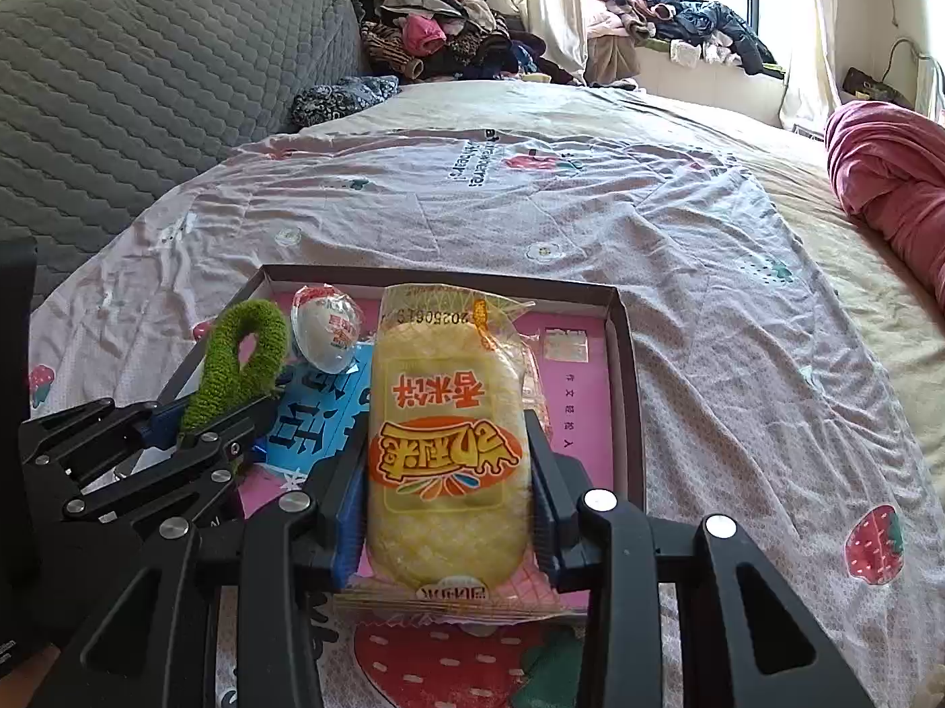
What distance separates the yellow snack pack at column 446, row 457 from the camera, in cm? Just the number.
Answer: 9.3
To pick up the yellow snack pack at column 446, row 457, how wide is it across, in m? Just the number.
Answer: 0.038
